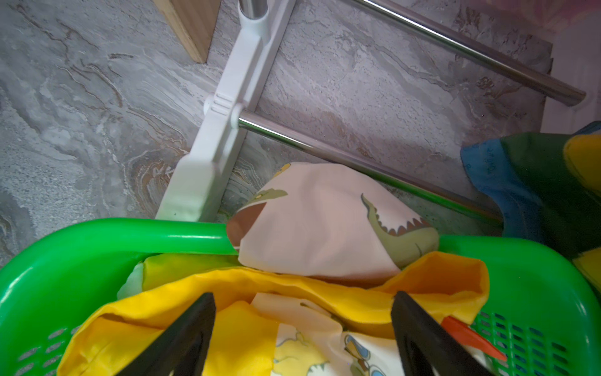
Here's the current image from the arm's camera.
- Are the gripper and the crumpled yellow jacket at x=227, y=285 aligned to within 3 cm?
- no
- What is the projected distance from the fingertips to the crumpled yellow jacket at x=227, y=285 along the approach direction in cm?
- 2.8 cm
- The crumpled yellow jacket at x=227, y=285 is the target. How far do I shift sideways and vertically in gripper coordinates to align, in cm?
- 4.7 cm to the left / 2.4 cm down
